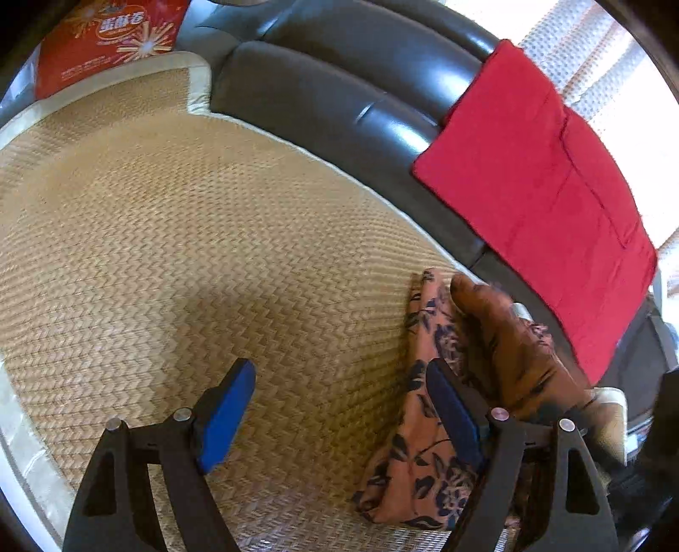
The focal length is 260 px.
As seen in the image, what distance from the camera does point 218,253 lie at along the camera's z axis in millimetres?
199

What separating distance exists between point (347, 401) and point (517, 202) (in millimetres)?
463

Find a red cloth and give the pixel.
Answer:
(547, 204)

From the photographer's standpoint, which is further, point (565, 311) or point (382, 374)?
point (565, 311)

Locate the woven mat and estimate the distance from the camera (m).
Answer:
[178,237], 0.188 m

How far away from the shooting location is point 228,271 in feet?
0.638

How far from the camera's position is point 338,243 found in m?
0.274

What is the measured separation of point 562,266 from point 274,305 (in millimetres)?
580

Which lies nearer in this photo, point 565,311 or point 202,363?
point 202,363

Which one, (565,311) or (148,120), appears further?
(565,311)

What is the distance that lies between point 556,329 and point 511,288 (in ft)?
0.631

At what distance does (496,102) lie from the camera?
335 mm

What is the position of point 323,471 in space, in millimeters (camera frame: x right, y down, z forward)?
(-11, 117, 143)

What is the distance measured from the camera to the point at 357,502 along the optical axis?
0.137m

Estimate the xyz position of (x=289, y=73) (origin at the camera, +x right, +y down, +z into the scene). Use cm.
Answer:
(-9.4, -40.5, 35.8)

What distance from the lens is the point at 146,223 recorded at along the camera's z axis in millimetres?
178

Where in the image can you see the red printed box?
(106, 38)

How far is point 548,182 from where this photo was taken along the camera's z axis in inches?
14.56

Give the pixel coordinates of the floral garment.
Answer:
[424, 445]

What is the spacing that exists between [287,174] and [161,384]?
0.283 m

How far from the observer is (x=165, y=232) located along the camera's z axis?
7.24 inches
